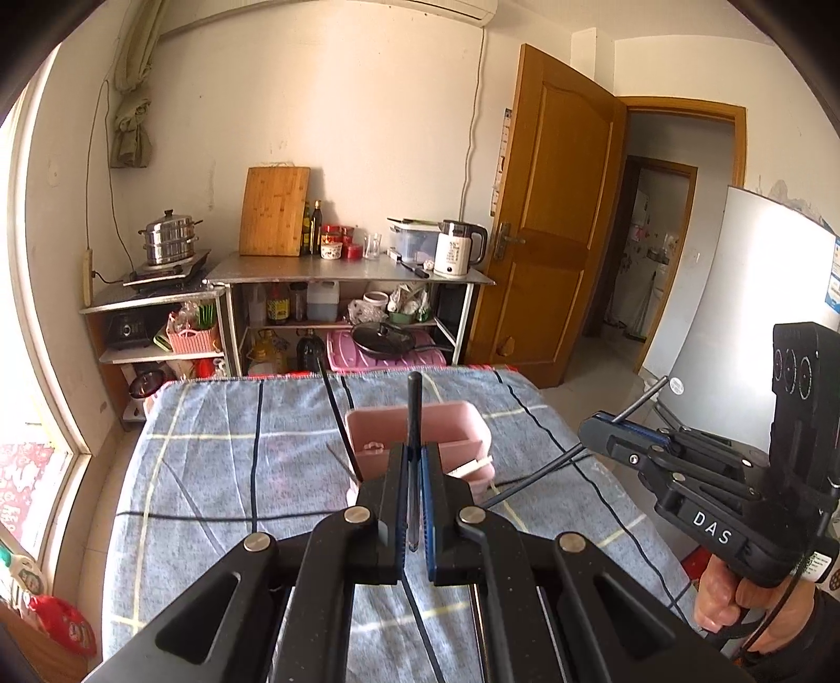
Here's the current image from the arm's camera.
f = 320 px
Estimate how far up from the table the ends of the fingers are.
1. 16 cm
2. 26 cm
2.
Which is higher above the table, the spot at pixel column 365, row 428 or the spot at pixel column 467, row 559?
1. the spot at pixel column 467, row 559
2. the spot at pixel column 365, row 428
1.
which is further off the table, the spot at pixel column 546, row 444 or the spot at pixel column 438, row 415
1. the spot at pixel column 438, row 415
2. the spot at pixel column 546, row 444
1.
